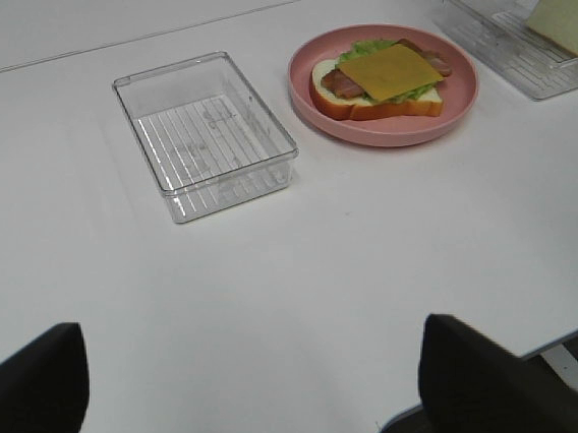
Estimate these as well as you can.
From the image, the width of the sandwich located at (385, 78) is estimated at 6.1 in.
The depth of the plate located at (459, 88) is 22.1 in.
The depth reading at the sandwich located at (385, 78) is 21.7 in.
